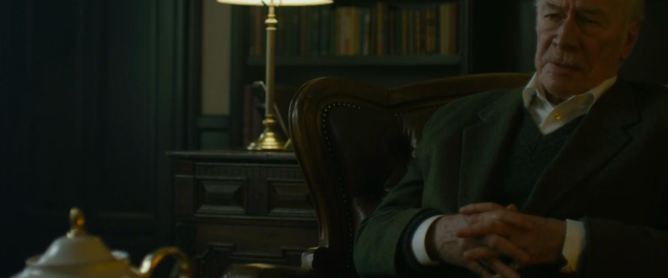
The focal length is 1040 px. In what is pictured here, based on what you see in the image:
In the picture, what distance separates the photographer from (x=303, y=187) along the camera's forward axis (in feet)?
9.89

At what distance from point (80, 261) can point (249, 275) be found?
23.5 inches

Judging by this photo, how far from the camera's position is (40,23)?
177 inches

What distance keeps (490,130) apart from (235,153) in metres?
1.33

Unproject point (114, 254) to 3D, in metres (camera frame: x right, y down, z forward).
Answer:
(-0.26, 0.14, 1.26)

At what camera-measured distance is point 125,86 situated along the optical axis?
4.39 m

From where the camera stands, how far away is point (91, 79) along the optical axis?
4425 mm

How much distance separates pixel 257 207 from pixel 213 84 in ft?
4.14

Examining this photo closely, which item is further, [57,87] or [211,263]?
[57,87]

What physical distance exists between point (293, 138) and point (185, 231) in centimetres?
107

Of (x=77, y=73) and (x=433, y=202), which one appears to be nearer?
(x=433, y=202)

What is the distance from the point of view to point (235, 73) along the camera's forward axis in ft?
12.9

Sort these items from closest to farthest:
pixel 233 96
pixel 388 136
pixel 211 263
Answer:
pixel 388 136, pixel 211 263, pixel 233 96

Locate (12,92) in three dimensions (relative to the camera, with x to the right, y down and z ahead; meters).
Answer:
(-1.38, -0.20, 4.54)

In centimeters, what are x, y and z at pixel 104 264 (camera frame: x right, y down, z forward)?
(-26, 14, 121)

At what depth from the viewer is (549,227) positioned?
1.63m

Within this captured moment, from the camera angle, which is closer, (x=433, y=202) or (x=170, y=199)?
(x=433, y=202)

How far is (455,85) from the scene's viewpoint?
2299mm

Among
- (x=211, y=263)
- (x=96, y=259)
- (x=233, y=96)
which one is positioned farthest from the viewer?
(x=233, y=96)

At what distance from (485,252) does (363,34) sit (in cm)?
224

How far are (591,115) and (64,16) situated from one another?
3153 mm

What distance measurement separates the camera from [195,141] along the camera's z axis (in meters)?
4.22

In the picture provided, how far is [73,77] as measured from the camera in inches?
176
